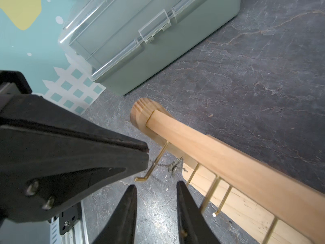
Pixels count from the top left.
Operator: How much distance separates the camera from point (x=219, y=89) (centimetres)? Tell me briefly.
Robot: Measured from the camera, point (x=219, y=89) is 30.2 cm away.
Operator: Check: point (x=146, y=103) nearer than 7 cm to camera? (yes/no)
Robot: No.
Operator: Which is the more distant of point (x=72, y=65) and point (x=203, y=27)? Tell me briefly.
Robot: Looking at point (x=72, y=65) and point (x=203, y=27), the one further back is point (x=72, y=65).
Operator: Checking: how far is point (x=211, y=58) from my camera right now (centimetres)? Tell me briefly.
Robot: Point (x=211, y=58) has a depth from the camera of 34.6 cm.
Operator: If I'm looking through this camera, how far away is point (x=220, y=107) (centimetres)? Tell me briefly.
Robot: In camera coordinates, point (x=220, y=107) has a depth of 28.5 cm.
